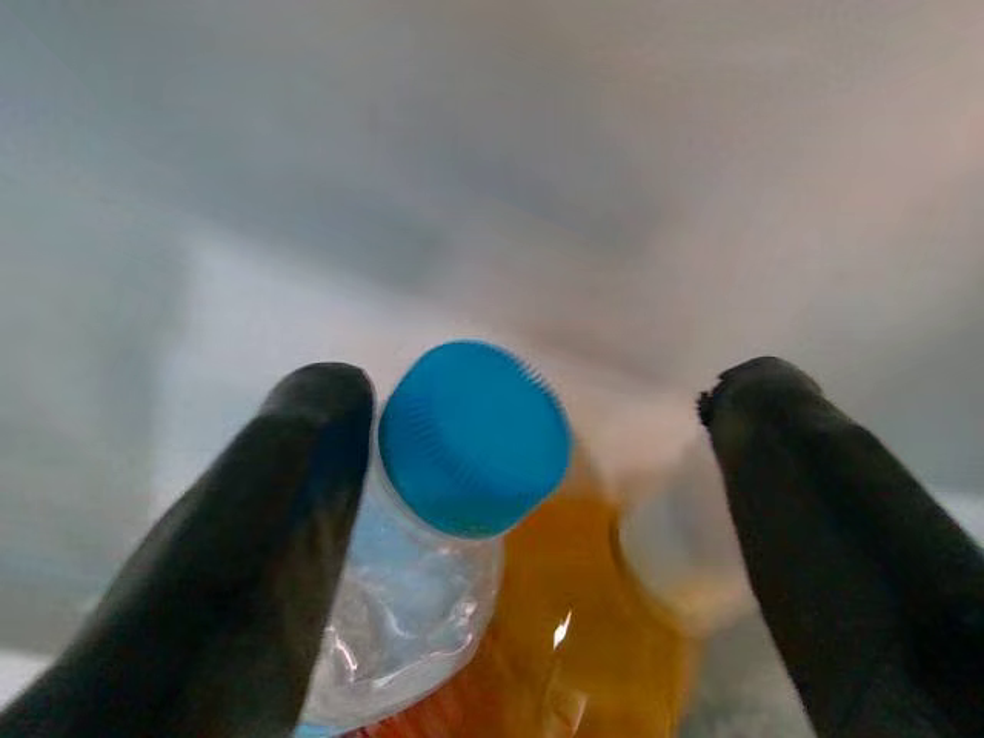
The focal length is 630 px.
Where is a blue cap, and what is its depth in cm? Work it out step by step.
Location: (472, 437)
Opposite edges: (409, 369), (533, 509)
Size in pixels = √((533 - 409)² + (509 - 369)²) = 187 px
Physical size ≈ 2.9 cm
Distance from the camera = focal length × physical size / size in pixels = 630 × 2.9 / 187 = 9.8 cm
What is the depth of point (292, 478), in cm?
6.8
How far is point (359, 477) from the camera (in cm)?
9.0
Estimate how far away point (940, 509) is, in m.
0.064
